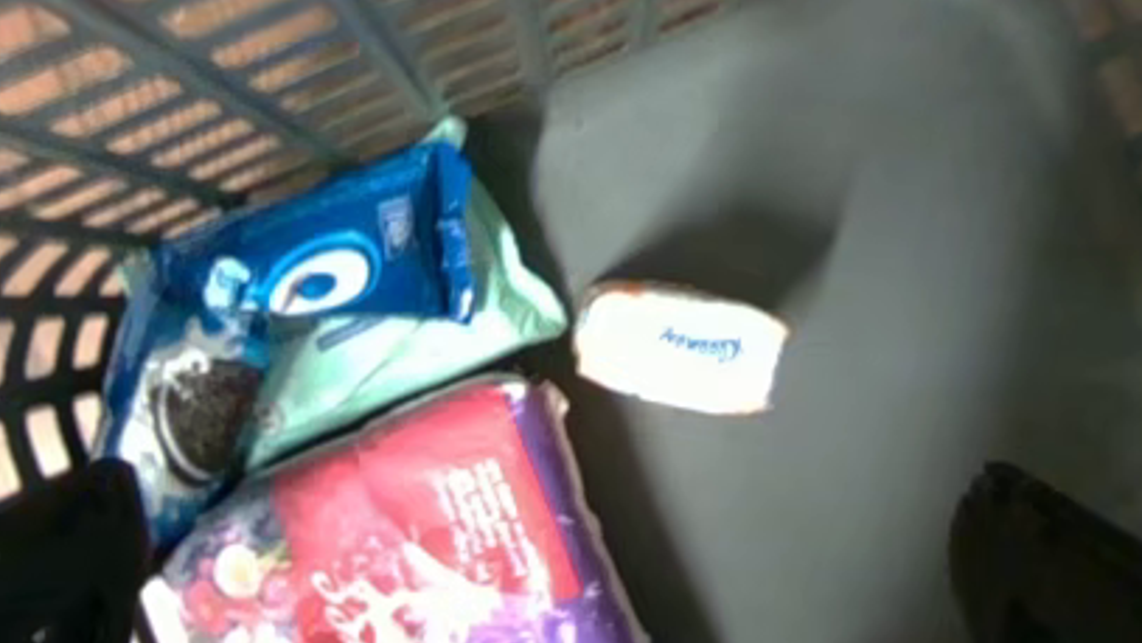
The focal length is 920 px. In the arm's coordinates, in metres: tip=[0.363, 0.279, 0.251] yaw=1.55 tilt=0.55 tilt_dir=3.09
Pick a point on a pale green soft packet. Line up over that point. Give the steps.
Pale green soft packet: at (349, 360)
Going straight down, the gripper lands at: (527, 350)
Error right in the picture: about -0.058 m
Error up in the picture: about -0.003 m
Picture right, in the arm's axes = (cos(yaw), sin(yaw)) = (cos(1.55), sin(1.55)) = (0.021, 1.000)
Picture up, in the arm's axes = (-sin(yaw), cos(yaw)) = (-1.000, 0.021)
Move = error right * picture right + error up * picture up = -0.058 * (0.021, 1.000) + (-0.003) * (-1.000, 0.021) = (0.002, -0.058) m
Goal = tip + move = (0.363, 0.279) + (0.002, -0.058) = (0.365, 0.221) m
Length of the move = sqrt(0.002^2 + (-0.058)^2) = 0.058 m
Lined up to begin with (within 0.02 m)? 0.058 >= 0.02, so no
